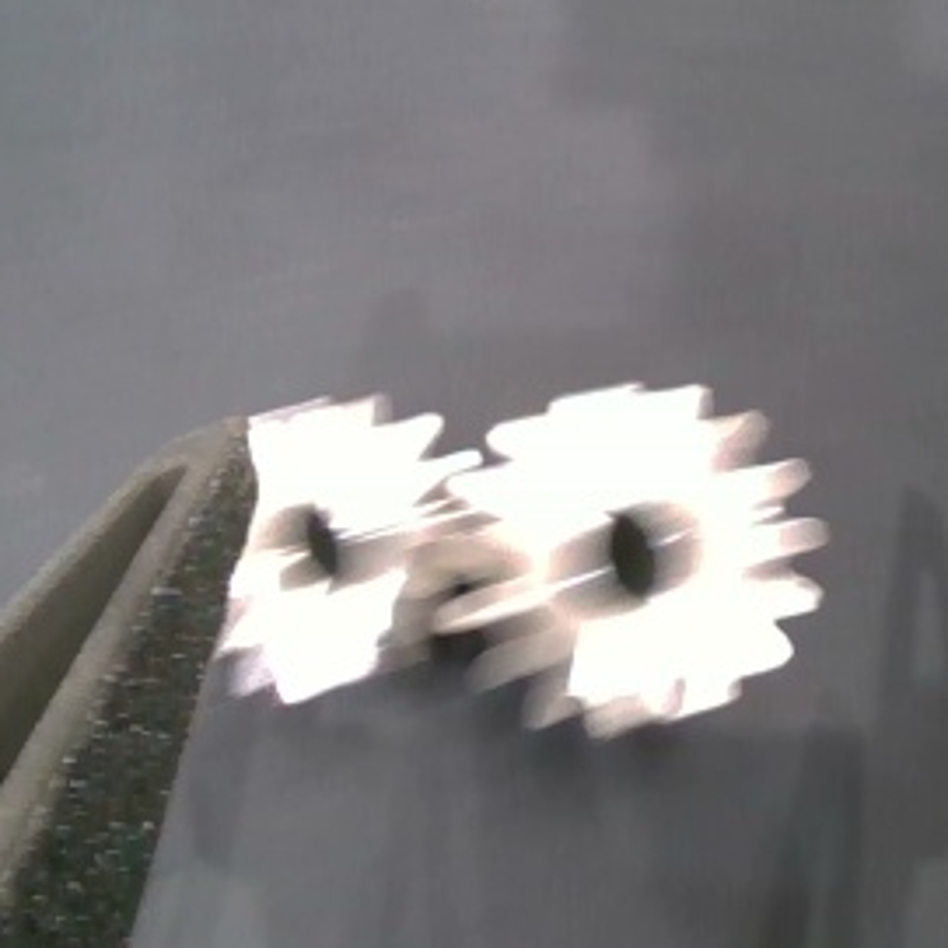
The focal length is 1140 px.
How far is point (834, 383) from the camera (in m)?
0.197
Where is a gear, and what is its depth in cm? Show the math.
Pixel: (638, 540)
Opposite edges: (613, 731), (649, 394)
Span in the image = √((649 - 613)² + (731 - 394)²) = 339 px
Physical span ≈ 5.1 cm
Distance = focal length × physical span / span in the image = 1140 × 5.1 / 339 = 17.2 cm
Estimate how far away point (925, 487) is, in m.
0.198
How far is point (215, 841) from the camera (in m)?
0.189
